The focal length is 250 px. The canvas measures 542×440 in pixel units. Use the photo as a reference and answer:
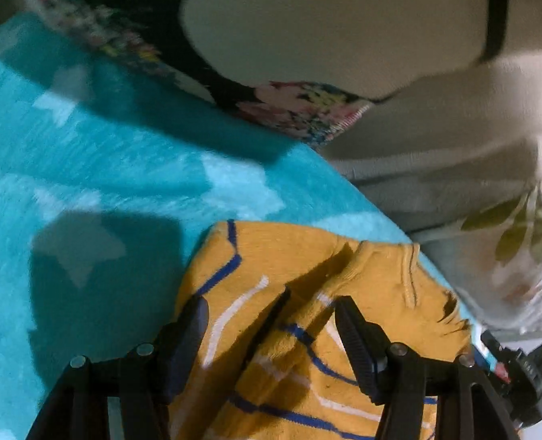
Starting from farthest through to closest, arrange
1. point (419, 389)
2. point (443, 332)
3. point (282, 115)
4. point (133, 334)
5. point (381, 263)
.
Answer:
point (443, 332), point (381, 263), point (282, 115), point (133, 334), point (419, 389)

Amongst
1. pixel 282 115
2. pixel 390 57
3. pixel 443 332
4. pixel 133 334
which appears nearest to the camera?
pixel 390 57

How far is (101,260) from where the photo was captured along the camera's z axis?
0.102 m

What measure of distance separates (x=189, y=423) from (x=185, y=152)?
146 millimetres

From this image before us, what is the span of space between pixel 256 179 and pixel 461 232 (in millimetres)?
222

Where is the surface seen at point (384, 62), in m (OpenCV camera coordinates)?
(0.048, -0.069, 0.083)

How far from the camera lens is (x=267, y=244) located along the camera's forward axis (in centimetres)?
14.0

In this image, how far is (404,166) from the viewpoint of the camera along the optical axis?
22.4 cm

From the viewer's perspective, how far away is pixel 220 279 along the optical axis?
119mm

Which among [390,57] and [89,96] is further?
[89,96]

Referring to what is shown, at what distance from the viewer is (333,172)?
7.78 inches

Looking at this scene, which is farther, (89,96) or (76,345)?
(89,96)

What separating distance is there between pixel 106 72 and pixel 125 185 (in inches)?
3.48

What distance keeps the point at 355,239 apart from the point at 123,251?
0.163 meters

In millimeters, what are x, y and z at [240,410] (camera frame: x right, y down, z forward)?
(-14, 88, 90)

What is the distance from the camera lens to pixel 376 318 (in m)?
0.161

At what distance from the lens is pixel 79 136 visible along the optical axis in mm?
107

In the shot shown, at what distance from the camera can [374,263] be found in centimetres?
16.8

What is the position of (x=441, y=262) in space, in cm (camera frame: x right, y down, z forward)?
(21.7, 5.1, 26.0)

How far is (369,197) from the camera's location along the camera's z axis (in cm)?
28.6

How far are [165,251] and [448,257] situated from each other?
0.300m

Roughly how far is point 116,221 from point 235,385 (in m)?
0.102

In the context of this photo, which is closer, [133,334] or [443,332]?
[133,334]
